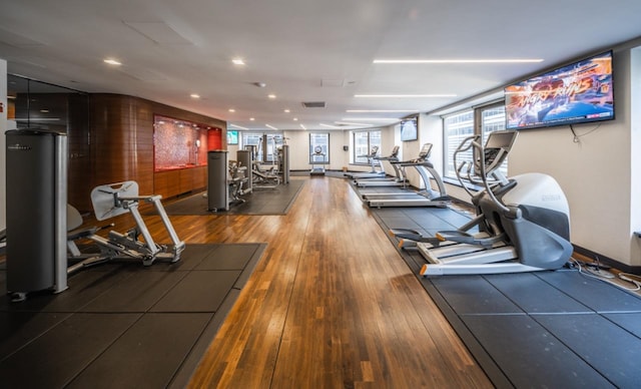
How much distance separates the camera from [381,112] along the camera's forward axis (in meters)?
9.78

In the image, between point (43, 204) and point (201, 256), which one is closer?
point (43, 204)

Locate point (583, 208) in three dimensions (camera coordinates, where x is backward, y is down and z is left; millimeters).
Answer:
(-3980, 165, -3210)

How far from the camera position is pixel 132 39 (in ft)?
11.7

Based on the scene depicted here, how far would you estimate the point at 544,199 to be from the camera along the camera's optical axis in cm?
340

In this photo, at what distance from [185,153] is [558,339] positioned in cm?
994

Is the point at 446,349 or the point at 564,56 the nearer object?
the point at 446,349

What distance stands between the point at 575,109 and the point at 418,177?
264 inches

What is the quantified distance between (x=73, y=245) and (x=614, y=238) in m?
5.97

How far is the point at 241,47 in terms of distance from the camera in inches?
150

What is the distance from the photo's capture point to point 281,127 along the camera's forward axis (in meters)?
15.7

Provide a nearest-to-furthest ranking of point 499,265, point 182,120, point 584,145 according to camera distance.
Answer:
point 499,265 → point 584,145 → point 182,120

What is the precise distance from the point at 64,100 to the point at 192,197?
3.56 metres

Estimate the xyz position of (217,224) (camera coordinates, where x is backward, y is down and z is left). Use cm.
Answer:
(-571, 52, 180)

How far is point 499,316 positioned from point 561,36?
2929 mm

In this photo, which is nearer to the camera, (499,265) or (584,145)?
(499,265)

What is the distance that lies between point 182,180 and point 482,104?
802 centimetres

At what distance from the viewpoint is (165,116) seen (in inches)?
333

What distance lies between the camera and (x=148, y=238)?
11.9ft

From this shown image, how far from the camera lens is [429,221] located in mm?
5852

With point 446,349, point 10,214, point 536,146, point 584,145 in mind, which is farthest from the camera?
point 536,146

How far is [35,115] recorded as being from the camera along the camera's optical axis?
6258 mm

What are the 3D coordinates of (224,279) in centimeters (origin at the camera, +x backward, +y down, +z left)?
(-321, 83, 94)
